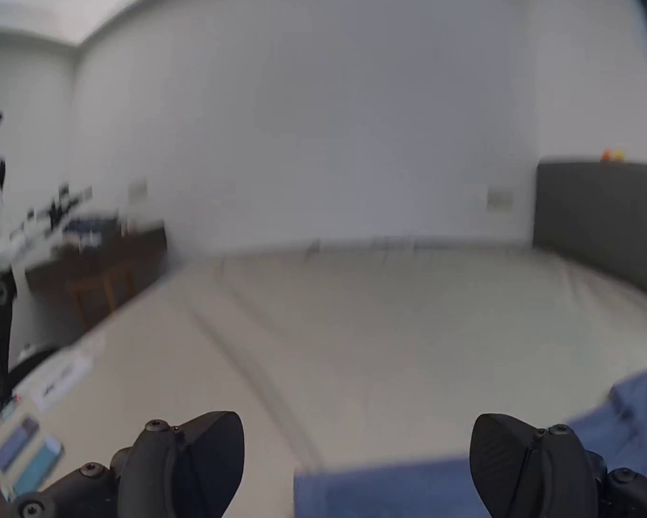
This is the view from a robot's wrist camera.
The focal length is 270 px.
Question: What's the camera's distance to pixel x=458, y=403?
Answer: Depth: 35.2 cm.

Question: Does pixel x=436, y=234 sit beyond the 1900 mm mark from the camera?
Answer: No.

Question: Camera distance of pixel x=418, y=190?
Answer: That's 135.6 cm.

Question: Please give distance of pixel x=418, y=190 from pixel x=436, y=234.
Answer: Straight line: 26.7 cm.

